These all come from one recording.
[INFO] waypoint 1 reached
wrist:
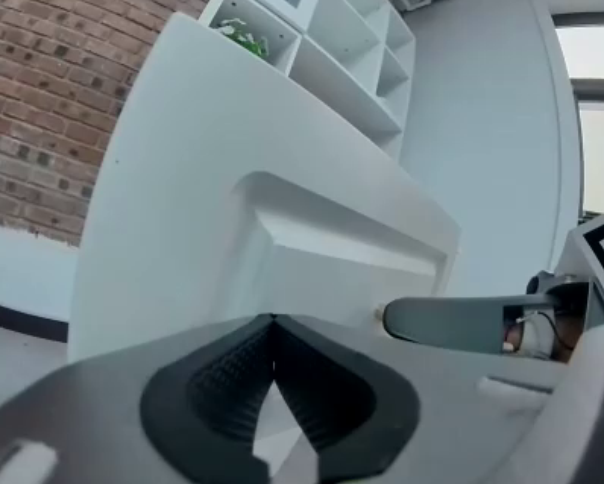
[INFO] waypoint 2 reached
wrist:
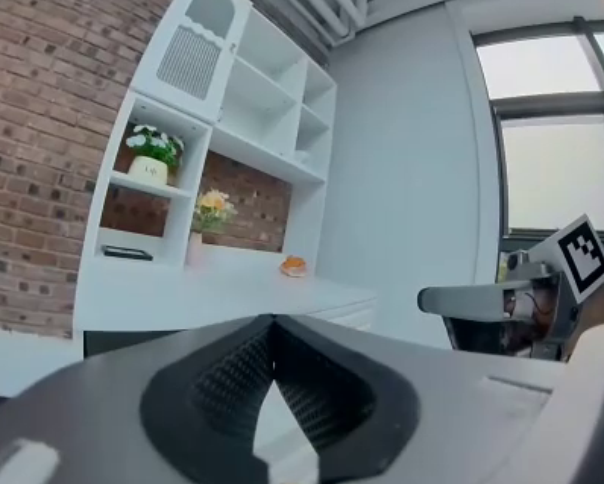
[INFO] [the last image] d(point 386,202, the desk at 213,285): 1130 millimeters
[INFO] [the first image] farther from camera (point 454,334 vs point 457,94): Point 457,94
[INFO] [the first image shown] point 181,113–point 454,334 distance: 179 millimeters
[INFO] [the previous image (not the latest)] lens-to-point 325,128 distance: 112 millimeters
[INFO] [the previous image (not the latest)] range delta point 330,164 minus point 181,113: 42 millimeters
